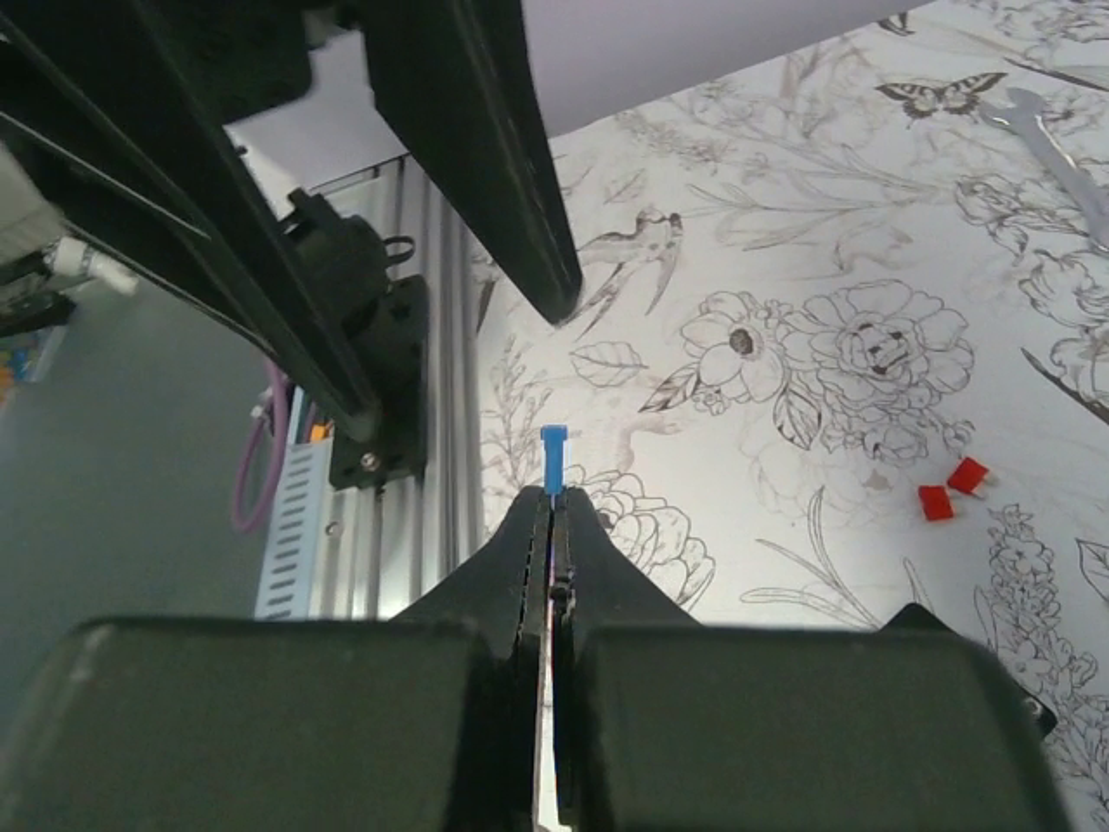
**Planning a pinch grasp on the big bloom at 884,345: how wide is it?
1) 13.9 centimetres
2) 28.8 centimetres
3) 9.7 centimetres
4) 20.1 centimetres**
3)

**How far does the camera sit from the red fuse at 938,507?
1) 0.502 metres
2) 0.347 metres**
2)

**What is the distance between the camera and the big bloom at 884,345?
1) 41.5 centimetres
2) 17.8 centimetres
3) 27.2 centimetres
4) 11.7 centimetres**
1)

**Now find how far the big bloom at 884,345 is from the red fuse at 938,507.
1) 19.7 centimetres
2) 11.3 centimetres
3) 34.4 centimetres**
2)

